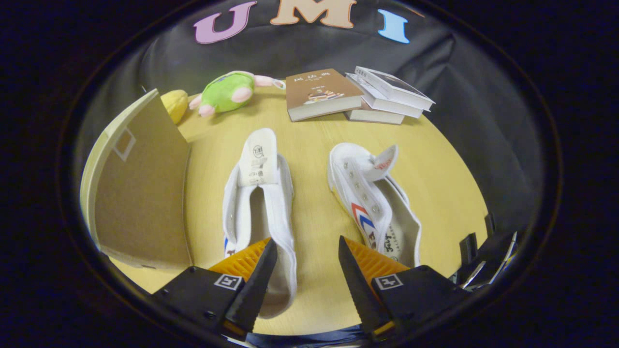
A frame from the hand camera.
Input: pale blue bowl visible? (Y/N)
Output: N.
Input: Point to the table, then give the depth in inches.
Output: (314, 212), 8.8 inches
